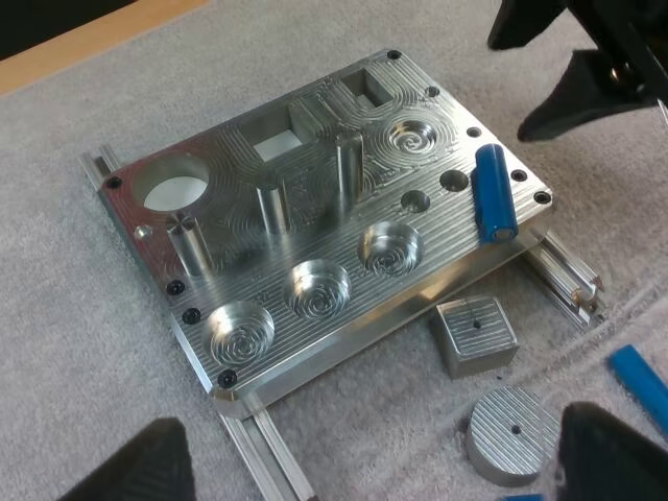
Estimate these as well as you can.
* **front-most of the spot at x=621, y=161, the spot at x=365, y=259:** The spot at x=365, y=259.
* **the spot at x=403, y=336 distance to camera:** 41.7cm.
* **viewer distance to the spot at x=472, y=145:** 42.7cm.
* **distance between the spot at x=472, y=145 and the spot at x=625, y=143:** 15.4cm.
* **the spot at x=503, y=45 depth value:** 30.4cm.
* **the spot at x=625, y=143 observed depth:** 50.2cm.
